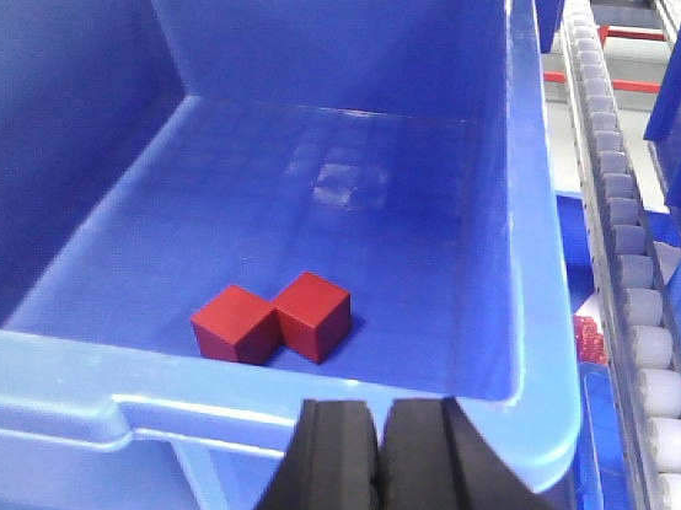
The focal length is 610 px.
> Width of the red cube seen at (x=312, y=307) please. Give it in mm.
47 mm
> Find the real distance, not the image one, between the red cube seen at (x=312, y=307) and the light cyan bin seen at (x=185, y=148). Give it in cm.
26.9 cm
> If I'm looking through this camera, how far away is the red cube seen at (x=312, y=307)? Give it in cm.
36.3 cm
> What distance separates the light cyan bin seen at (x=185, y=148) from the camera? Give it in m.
0.552 m
